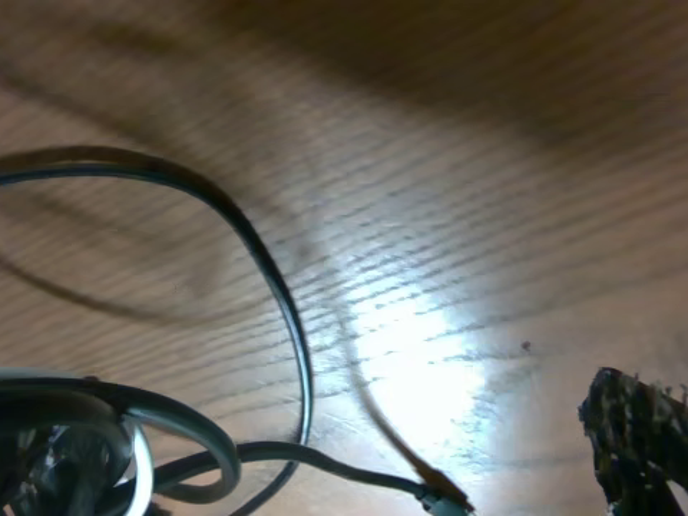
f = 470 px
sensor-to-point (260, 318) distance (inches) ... 6.7
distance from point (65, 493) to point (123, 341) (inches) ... 4.1
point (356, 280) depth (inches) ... 6.4
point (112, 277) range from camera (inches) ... 6.7
